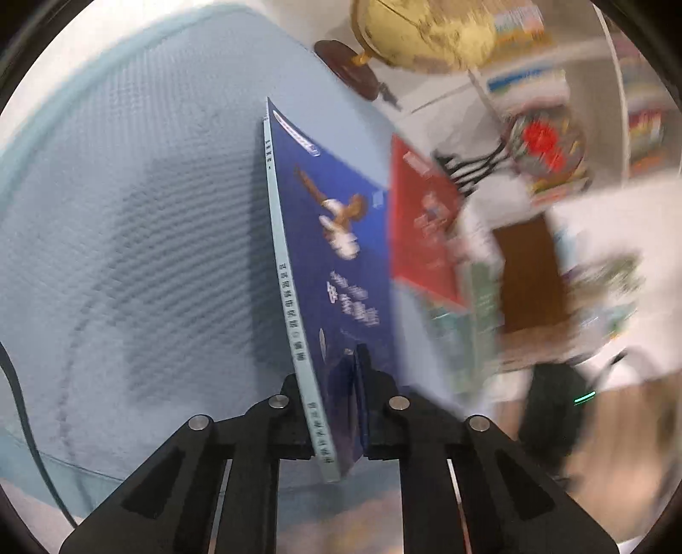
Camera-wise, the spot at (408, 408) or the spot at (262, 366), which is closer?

spot at (408, 408)

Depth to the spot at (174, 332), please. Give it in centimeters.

11.0

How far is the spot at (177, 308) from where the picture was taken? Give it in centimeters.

11.4

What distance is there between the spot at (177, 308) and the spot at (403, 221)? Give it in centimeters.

24.2

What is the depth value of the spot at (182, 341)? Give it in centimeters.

11.2

